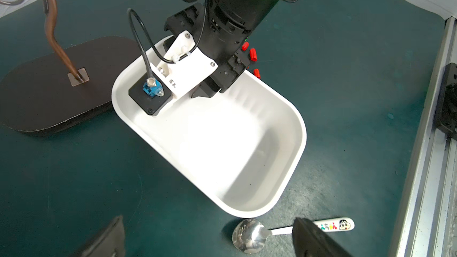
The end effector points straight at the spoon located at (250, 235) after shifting 4.8 cm right and 12.4 cm down.
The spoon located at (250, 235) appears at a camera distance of 22.2 cm.
